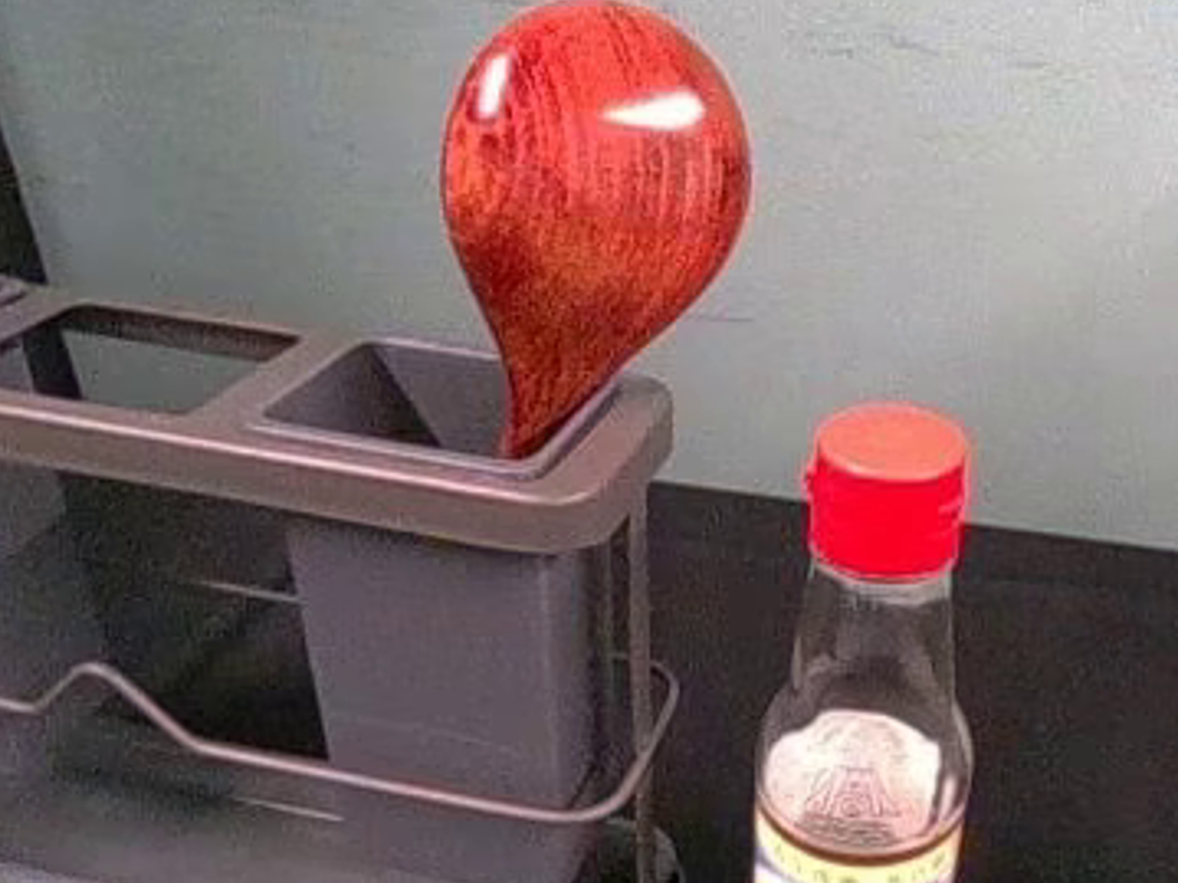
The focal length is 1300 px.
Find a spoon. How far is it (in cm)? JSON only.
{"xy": [595, 178], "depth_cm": 23.8}
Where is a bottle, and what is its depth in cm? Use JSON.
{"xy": [864, 736], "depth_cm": 25.5}
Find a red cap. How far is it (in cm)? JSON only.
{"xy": [887, 464], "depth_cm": 23.3}
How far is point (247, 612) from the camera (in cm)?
47.2
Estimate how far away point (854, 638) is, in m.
0.248
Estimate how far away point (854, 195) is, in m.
0.784
